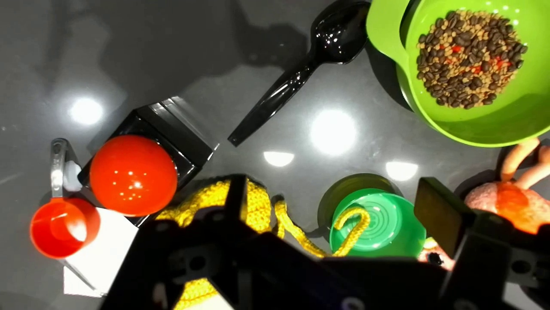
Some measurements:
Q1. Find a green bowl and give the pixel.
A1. (377, 224)

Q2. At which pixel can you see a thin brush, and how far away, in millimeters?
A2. not visible

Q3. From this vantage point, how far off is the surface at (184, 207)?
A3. 375 millimeters

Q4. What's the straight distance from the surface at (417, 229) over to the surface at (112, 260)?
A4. 427 millimeters

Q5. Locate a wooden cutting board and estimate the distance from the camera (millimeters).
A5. no wooden cutting board in view

